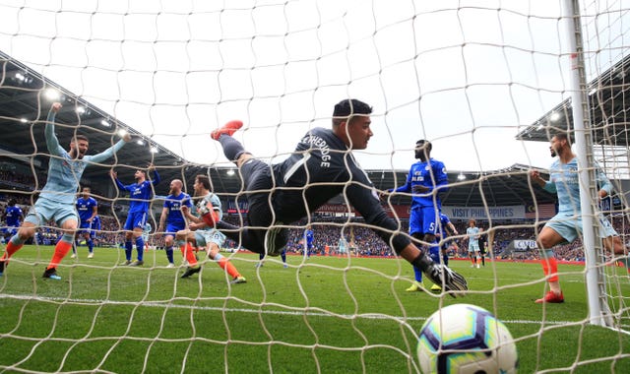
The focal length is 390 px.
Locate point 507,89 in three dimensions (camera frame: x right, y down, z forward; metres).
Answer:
(1.19, -0.61, 2.41)

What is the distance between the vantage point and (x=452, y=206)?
133 feet

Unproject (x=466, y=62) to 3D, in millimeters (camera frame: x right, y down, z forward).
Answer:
(937, -773, 2416)

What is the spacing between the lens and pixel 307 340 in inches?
113

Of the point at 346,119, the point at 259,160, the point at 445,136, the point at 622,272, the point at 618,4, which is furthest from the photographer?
the point at 622,272

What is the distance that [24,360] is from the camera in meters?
2.32

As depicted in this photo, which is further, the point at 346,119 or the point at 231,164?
the point at 231,164

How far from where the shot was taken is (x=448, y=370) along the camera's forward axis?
1.91 m

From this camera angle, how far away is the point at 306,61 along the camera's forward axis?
3.16 metres

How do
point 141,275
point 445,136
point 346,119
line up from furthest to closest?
point 141,275
point 346,119
point 445,136

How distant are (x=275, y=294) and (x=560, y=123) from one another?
18.7 feet

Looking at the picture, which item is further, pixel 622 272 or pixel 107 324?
pixel 622 272

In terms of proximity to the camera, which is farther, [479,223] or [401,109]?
[479,223]

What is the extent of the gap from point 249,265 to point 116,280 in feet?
19.6

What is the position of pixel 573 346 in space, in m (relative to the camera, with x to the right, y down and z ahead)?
(1.82, 1.13, 2.75)

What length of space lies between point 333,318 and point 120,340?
1.75 meters

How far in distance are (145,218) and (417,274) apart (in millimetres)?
6191

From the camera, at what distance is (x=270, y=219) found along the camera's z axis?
3387 millimetres

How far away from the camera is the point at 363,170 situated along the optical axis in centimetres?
290

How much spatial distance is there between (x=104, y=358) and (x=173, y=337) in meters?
0.59

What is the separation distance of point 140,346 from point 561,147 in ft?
14.4

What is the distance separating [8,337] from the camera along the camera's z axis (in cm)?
266

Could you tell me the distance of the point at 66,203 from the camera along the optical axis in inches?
204
